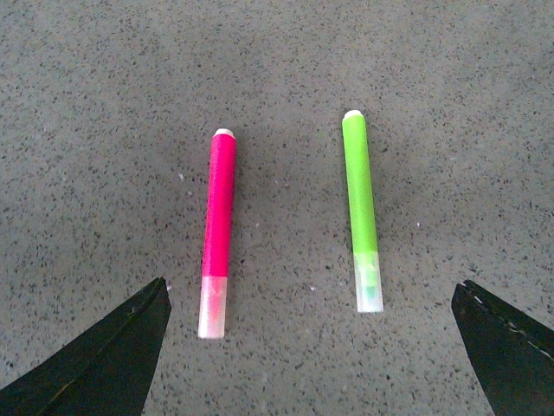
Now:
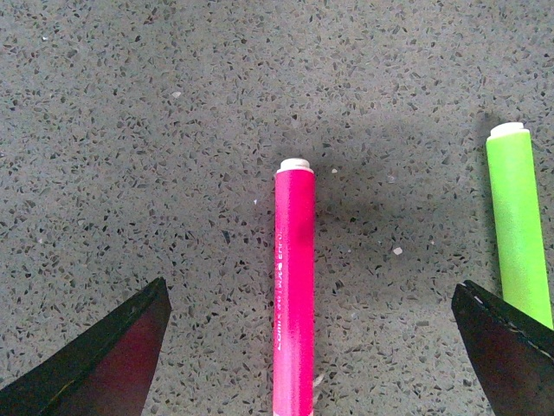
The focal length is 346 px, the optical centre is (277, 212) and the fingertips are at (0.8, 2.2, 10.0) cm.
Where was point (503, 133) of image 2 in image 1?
[348, 116]
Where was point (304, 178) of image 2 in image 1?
[227, 139]
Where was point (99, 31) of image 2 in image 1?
[111, 58]
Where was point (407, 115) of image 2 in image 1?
[296, 109]
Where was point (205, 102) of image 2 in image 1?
[173, 100]
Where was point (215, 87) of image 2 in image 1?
[180, 91]
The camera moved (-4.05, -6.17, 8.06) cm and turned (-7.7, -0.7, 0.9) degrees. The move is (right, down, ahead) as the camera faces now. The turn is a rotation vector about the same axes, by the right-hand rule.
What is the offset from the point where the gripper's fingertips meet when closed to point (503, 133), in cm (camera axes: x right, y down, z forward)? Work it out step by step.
Same point in image 1: (348, 116)
Lens distortion: small
With the camera's turn undone = (348, 116) rotated by (7.7, 0.7, -0.9) degrees = (354, 62)
Parallax in x = 354 - 503 = -149 px
Pixels from centre = 354 - 277 = 77 px
Depth = (focal length * move right - pixels from centre * move ahead) / parallax = (346 * (-4.05) - 77 * 8.06) / (-149) = (-1401.3 - 620.62) / (-149) = -2021.92 / (-149) = 13.6 cm
Right of the camera = (x - centre x) * depth / focal length = (503 - 277) * 13.6 / 346 = 8.9 cm
Down from the camera = (y - centre y) * depth / focal length = (133 - 212) * 13.6 / 346 = -3.1 cm
Offset = (right, down, depth) - fingertips = (8.9, -3.1, 13.6) - (0.8, 2.2, 10.0) = (8.1, -5.3, 3.6) cm
If I closed now, would that point be between the fingertips? no
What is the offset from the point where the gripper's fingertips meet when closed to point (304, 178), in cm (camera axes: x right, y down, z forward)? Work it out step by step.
Same point in image 1: (227, 139)
Lens distortion: small
With the camera's turn undone = (227, 139) rotated by (7.7, 0.7, -0.9) degrees = (228, 90)
Parallax in y = 90 - 178 = -88 px
Pixels from centre = 90 - 212 = -122 px
Depth = (focal length * move down - pixels from centre * move ahead) / parallax = (346 * (-6.17) - (-122) * 8.06) / (-88) = (-2134.82 - (-983.32)) / (-88) = -1151.5 / (-88) = 13.1 cm
Right of the camera = (x - centre x) * depth / focal length = (304 - 277) * 13.1 / 346 = 1.0 cm
Down from the camera = (y - centre y) * depth / focal length = (178 - 212) * 13.1 / 346 = -1.3 cm
Offset = (right, down, depth) - fingertips = (1.0, -1.3, 13.1) - (0.8, 2.2, 10.0) = (0.2, -3.5, 3.1) cm
If I closed now, would that point be between the fingertips? no
